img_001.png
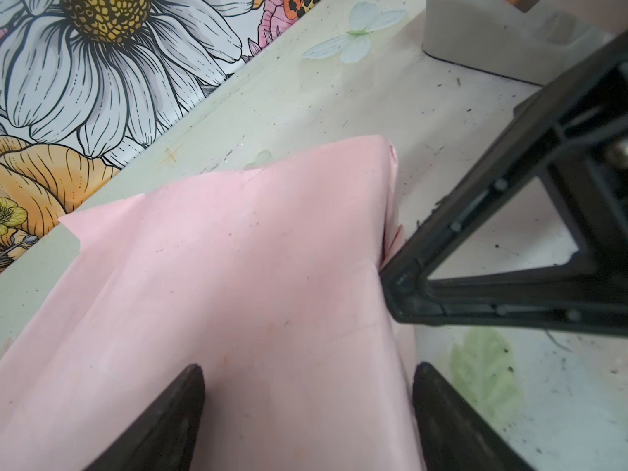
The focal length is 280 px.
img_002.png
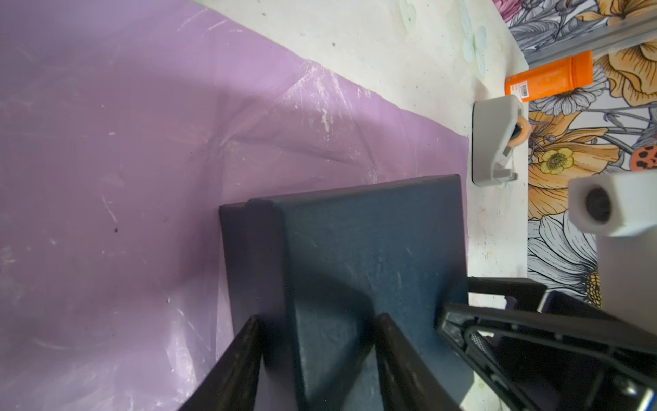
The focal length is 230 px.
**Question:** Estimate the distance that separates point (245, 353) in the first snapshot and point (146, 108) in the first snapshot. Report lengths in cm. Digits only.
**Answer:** 38.8

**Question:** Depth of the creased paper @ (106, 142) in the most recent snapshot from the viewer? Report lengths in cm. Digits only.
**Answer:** 10.2

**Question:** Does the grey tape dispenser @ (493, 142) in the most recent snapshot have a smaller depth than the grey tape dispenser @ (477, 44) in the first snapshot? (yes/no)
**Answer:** No.

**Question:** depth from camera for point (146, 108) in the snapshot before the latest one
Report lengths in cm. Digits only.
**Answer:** 36.4

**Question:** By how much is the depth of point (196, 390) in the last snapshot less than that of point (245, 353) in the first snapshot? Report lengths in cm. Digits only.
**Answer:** 3.7

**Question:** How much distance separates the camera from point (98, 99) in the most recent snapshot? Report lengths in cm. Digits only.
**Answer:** 10.0

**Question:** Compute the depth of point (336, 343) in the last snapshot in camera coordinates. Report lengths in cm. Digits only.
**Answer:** 8.3

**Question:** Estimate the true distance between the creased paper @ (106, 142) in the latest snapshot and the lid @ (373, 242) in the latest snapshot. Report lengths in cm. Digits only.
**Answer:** 12.4

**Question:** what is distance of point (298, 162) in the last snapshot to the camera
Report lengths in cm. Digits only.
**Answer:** 16.2

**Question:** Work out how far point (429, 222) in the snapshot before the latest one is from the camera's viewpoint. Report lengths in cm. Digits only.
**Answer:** 8.9

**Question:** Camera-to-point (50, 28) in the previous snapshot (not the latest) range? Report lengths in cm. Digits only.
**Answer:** 27.4

